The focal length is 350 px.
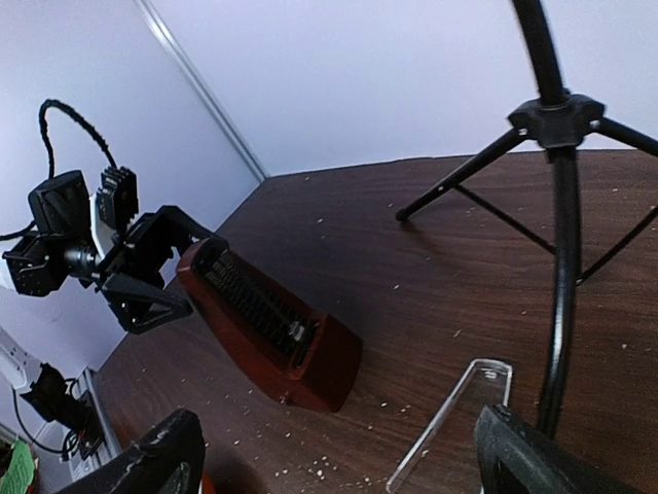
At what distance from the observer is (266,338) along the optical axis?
0.300m

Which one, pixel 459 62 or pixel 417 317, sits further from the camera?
pixel 459 62

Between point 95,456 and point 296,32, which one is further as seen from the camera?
point 296,32

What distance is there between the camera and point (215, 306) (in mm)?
274

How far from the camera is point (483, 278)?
0.358m

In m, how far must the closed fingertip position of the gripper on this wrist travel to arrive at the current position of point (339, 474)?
0.236

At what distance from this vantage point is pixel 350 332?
362 mm

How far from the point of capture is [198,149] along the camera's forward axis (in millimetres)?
871

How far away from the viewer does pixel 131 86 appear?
0.715 metres

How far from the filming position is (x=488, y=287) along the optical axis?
34.5 cm

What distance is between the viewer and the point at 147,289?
267 millimetres

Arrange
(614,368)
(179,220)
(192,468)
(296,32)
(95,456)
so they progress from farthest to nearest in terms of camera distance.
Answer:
(296,32) > (95,456) > (179,220) > (614,368) > (192,468)

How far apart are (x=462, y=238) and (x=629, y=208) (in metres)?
0.220

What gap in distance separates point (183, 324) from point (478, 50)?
0.673m

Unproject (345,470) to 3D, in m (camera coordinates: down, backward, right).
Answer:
(0.205, -0.271, 0.011)

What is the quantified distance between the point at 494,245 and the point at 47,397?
74.8 cm

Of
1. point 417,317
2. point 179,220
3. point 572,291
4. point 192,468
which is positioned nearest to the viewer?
point 192,468

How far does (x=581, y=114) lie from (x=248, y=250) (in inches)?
24.23

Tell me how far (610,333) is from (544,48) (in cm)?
24.1

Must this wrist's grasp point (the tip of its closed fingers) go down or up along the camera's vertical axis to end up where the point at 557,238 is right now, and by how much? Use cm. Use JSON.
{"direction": "up", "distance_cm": 5.8}

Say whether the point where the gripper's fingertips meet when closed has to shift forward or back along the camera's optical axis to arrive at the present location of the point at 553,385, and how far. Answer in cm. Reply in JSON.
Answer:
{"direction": "forward", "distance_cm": 5.9}

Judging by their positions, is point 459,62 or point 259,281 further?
point 459,62

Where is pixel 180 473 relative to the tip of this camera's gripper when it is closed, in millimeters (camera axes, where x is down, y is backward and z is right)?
(9, 16, -44)

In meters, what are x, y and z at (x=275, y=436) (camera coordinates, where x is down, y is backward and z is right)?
(0.207, -0.334, -0.063)

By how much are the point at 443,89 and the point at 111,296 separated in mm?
528

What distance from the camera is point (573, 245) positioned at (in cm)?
16.0

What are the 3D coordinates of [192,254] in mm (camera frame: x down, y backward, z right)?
(8, -268, -114)
